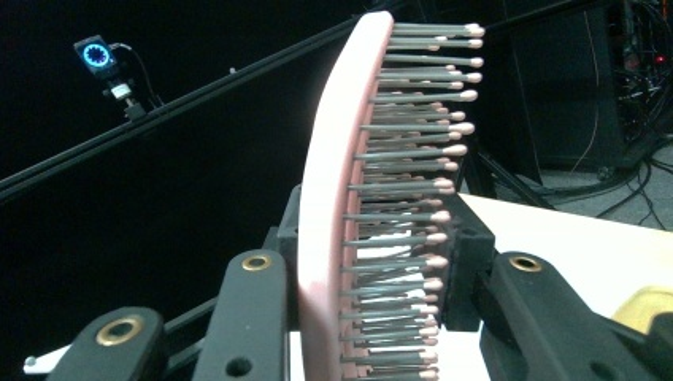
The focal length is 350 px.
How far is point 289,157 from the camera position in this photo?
1.220 meters

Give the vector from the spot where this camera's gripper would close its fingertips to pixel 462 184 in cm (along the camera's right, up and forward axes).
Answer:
(56.7, 2.8, 145.1)

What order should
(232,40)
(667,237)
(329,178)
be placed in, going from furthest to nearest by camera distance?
(232,40) → (667,237) → (329,178)

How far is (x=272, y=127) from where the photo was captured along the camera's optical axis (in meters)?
1.161

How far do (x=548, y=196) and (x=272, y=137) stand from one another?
3.712 feet

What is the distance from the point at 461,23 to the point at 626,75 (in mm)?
675

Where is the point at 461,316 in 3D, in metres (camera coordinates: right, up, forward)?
(0.030, -0.030, 0.081)

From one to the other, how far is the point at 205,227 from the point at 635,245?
107.0cm

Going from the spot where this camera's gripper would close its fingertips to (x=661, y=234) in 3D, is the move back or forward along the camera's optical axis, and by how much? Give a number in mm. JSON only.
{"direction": "forward", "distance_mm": 268}

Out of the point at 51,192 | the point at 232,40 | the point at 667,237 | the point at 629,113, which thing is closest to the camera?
the point at 667,237

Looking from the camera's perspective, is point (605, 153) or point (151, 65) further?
point (605, 153)

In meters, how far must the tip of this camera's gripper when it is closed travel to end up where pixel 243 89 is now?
1.061

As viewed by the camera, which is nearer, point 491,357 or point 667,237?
point 491,357

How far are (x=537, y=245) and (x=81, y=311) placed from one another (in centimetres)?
119.2

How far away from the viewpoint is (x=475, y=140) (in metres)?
1.452

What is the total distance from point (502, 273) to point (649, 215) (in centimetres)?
148.7

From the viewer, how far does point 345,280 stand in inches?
2.93

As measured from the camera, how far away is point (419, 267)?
79mm

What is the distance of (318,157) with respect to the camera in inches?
2.84

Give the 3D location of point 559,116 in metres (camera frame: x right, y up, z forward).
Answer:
(0.903, 0.295, 1.382)

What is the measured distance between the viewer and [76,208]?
37.34 inches

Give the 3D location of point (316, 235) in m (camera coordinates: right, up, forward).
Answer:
(-0.004, -0.009, 0.070)

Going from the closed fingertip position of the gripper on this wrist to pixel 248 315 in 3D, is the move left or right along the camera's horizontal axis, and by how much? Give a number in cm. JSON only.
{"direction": "left", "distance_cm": 2.3}

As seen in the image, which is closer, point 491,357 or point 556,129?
point 491,357

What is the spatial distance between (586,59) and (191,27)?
131.0cm

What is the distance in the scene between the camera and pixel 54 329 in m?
0.984

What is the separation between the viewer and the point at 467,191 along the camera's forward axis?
1564 millimetres
